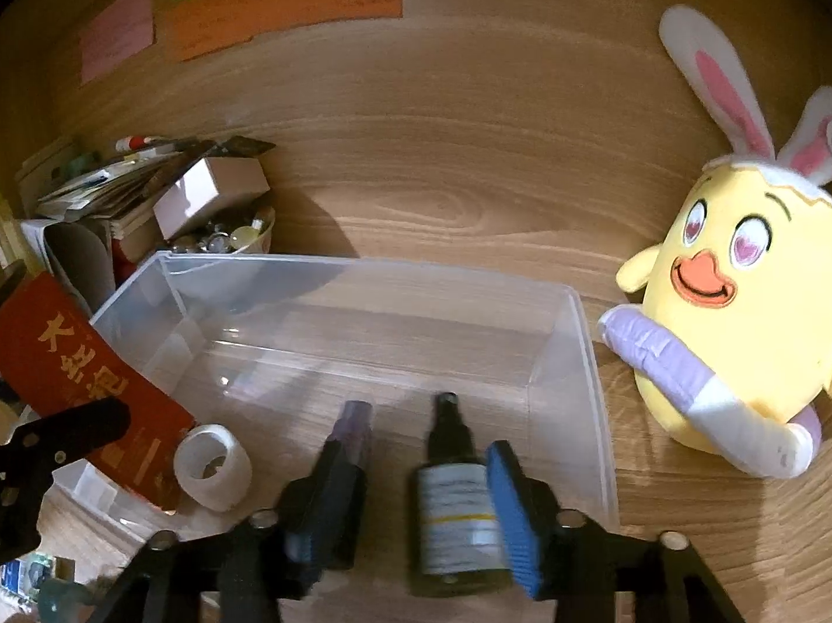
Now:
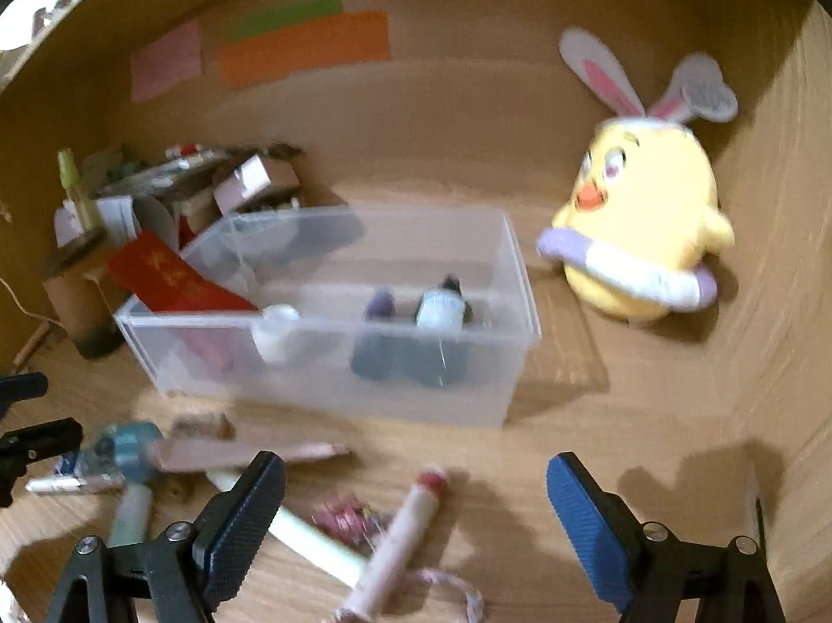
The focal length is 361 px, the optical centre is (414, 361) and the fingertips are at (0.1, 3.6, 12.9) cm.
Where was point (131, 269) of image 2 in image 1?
[15, 350]
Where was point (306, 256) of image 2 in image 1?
[271, 301]
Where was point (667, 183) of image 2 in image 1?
[816, 296]
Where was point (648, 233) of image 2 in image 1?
[777, 370]
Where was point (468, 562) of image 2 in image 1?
out of view
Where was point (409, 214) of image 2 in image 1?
[420, 272]
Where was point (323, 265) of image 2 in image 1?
[293, 314]
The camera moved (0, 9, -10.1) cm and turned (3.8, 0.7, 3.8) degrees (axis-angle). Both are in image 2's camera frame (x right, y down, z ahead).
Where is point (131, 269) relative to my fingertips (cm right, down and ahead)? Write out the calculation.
Same point in image 1: (15, 350)
Lens distortion: too large to triangulate
Estimated depth ~ 19.0 cm
Right of the camera ~ -19.9 cm
Down from the camera ~ -6.5 cm
Offset = (right, down, depth) - fingertips = (-19.9, -6.5, 19.0) - (0.1, 3.6, 12.9) = (-20.0, -10.1, 6.1) cm
Between the fingers? no
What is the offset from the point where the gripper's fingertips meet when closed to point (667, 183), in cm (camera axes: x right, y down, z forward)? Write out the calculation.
Same point in image 1: (816, 296)
Lens distortion: too large to triangulate
Estimated depth ~ 18.4 cm
Right of the camera ~ 17.8 cm
Down from the camera ~ -12.5 cm
Offset = (right, down, depth) - fingertips = (17.8, -12.5, 18.4) - (0.1, 3.6, 12.9) = (17.7, -16.1, 5.5) cm
Between the fingers? no
